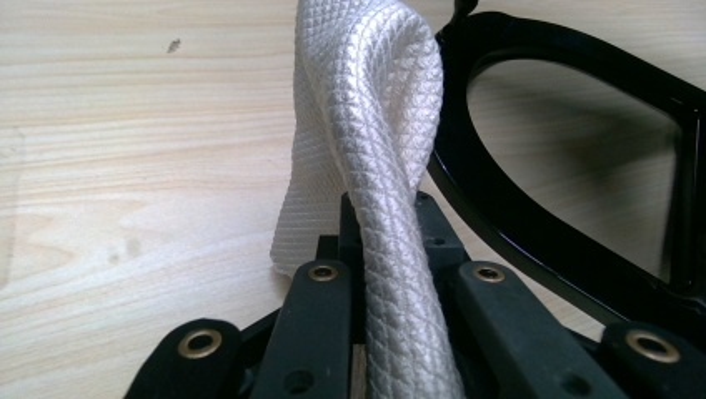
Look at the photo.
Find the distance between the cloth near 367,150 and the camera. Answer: 8.4 cm.
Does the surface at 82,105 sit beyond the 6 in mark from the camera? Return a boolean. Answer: True
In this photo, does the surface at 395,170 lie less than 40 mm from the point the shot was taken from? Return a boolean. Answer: False
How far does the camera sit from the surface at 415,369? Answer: 6.3 cm.
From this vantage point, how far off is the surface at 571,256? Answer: 16.2 cm.
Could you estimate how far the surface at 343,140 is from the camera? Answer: 8.6 cm.
